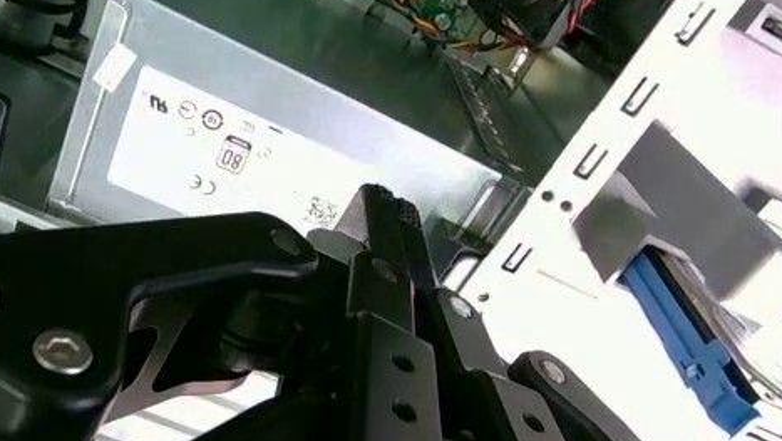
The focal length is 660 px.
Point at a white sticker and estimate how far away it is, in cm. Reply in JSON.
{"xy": [121, 57], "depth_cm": 19.8}
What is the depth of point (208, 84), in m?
0.20
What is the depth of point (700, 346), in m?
0.29
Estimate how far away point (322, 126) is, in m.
0.21
